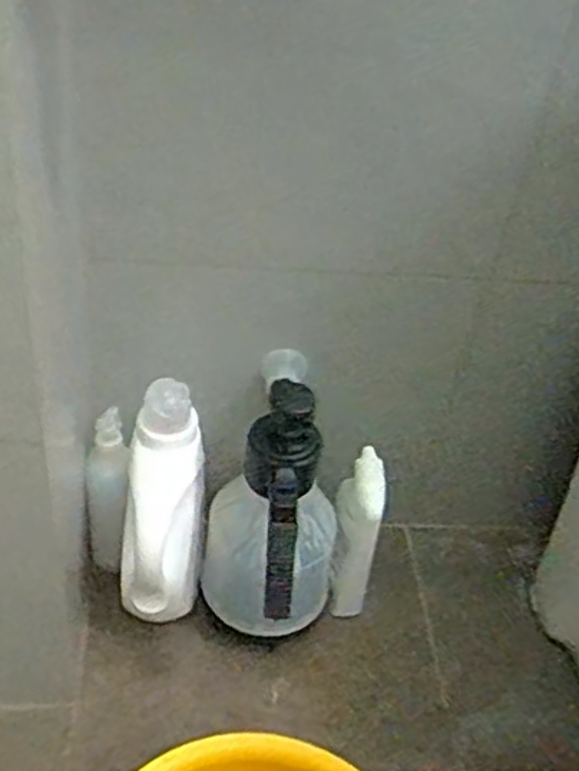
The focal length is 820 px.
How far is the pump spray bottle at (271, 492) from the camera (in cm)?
81.6
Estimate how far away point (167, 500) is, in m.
0.803
